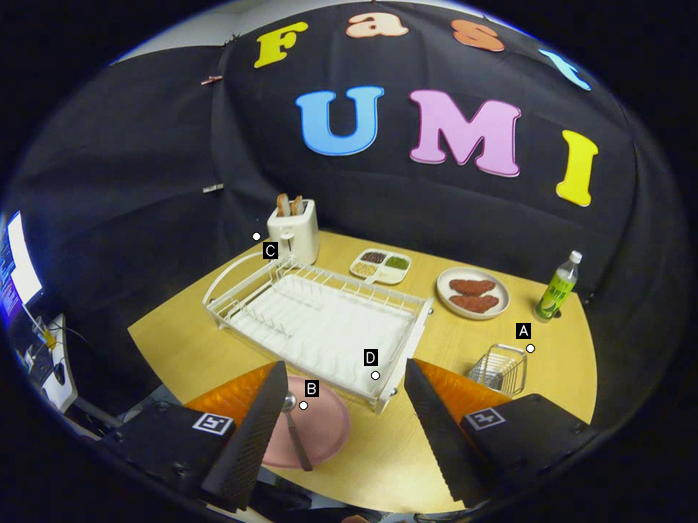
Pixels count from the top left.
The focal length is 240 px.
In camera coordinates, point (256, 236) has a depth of 1113 millimetres.
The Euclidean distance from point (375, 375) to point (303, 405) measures 134 millimetres.
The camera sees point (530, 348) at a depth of 372 millimetres.
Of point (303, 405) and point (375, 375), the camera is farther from point (375, 375).
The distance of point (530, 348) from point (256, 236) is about 1186 millimetres.
